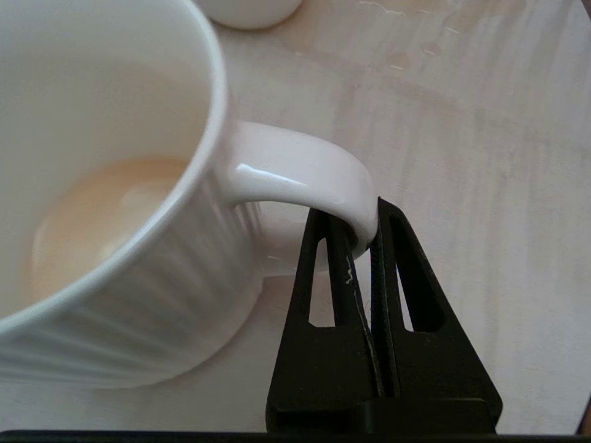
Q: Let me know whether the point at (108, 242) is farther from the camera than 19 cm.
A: no
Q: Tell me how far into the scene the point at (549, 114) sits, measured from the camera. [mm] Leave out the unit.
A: 191
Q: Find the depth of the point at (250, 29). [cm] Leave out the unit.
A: 20.3
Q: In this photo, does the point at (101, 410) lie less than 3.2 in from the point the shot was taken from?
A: no
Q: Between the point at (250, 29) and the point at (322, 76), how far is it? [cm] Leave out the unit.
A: 4.5
